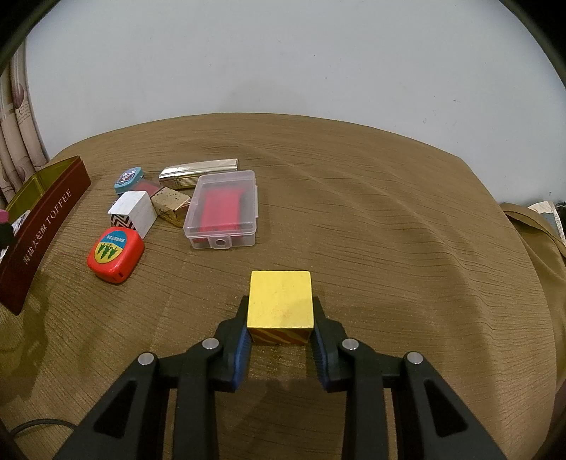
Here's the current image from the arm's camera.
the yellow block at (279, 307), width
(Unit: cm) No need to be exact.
3 centimetres

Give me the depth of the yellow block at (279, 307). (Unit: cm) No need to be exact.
9 centimetres

